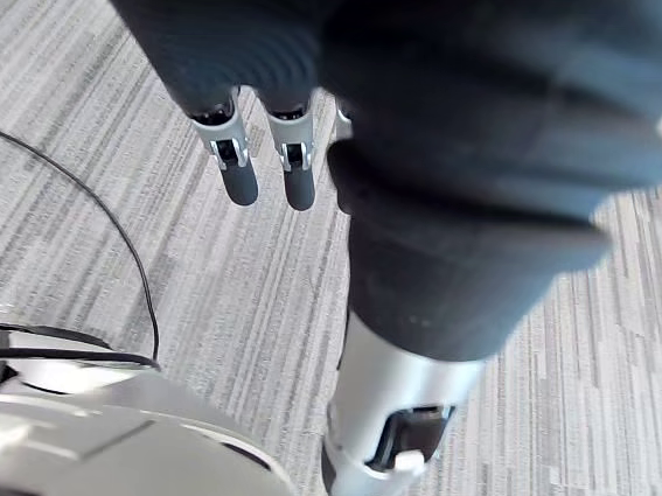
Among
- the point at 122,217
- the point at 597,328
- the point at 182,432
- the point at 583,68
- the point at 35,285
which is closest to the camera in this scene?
the point at 583,68

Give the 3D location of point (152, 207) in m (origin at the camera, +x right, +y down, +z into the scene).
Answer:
(-0.308, -0.069, 0.628)

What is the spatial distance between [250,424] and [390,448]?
22.41 inches

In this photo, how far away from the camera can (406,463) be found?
0.258ft

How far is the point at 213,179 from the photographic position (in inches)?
27.52

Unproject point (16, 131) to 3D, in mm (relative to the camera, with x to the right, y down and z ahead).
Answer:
(-491, -181, 578)

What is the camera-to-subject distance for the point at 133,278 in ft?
1.886

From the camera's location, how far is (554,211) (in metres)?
0.052

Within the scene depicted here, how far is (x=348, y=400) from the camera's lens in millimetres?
81

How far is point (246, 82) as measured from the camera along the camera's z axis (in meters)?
0.072

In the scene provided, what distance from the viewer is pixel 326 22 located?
53 millimetres

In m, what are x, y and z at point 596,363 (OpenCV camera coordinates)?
(0.786, 0.343, 1.024)

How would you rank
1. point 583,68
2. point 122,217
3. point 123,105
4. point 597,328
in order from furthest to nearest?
1. point 597,328
2. point 123,105
3. point 122,217
4. point 583,68

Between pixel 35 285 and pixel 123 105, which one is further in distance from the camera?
pixel 123 105

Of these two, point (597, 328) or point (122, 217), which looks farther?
point (597, 328)

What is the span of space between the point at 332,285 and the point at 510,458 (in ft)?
1.880

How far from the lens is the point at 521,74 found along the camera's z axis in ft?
0.148

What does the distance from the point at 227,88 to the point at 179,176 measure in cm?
65.3

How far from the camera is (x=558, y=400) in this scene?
0.905 meters

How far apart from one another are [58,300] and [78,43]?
47.4cm

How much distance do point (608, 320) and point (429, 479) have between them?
86.7 cm

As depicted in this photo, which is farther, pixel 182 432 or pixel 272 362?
pixel 272 362

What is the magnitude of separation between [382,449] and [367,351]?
0.027 m
